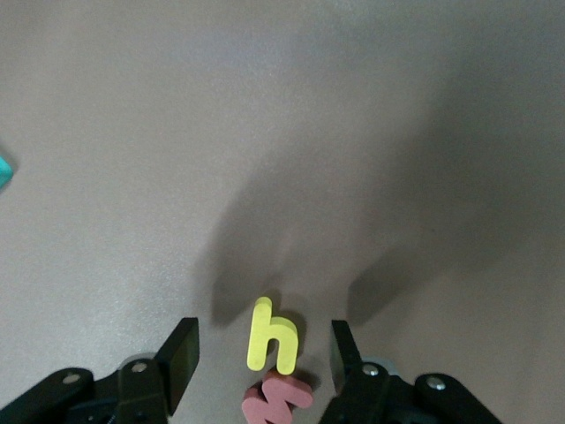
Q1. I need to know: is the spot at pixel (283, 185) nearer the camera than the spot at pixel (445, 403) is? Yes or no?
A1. No

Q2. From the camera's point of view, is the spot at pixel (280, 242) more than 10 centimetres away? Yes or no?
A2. Yes

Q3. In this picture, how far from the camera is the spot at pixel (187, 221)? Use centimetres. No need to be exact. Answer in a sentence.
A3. The depth is 16 centimetres.

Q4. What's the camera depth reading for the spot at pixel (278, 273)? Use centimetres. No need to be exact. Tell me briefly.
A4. Approximately 17 centimetres.

